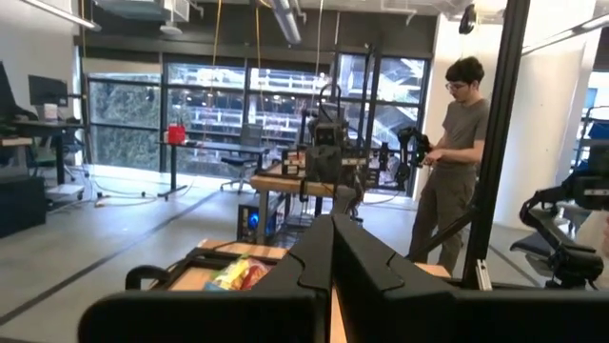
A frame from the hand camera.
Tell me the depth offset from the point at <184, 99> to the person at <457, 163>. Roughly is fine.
Looks like -275 centimetres.

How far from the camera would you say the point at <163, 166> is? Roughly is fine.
The camera is 476 centimetres from the point at <163, 166>.

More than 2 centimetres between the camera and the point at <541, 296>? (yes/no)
Yes

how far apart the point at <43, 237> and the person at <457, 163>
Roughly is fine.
About 351 centimetres apart.

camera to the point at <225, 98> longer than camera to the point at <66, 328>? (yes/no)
Yes

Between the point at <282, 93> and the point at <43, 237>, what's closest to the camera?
Pretty sure it's the point at <43, 237>.

